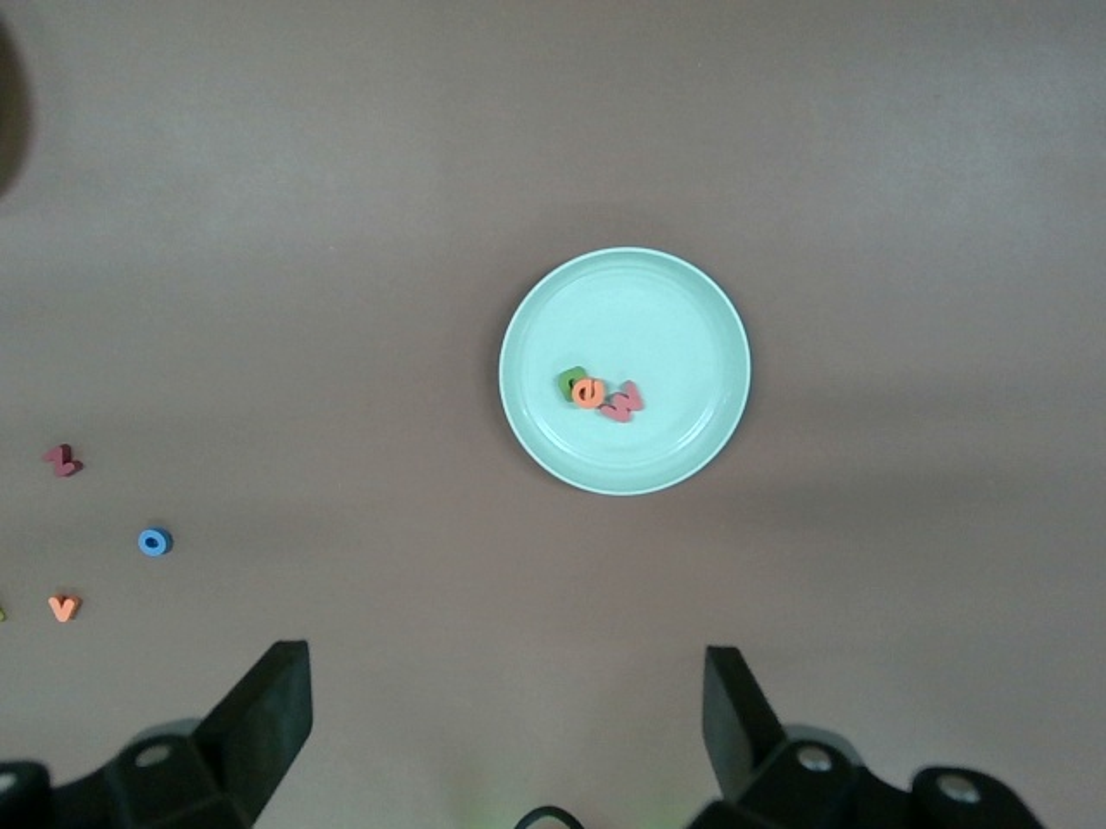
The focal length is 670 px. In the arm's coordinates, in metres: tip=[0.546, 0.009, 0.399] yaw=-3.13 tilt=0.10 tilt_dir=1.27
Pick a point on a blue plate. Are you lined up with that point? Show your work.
Blue plate: pixel (635, 315)
Spot straight below the gripper: (553, 390)
Offset right in the picture ≈ 0.067 m
Offset up in the picture ≈ 0.060 m
Picture right, in the arm's axes = (cos(yaw), sin(yaw)) = (cos(-3.13), sin(-3.13)) = (-1.000, -0.012)
Picture up, in the arm's axes = (-sin(yaw), cos(yaw)) = (0.012, -1.000)
Move = offset right × picture right + offset up × picture up = 0.067 × (-1.000, -0.012) + 0.060 × (0.012, -1.000) = (-0.066, -0.061) m
Target = tip + move = (0.546, 0.009) + (-0.066, -0.061) = (0.480, -0.052) m
Distance to move = √((-0.066)² + (-0.061)²) = 0.090 m
Lined up (within 0.02 m)? 0.090 ≥ 0.02, so no
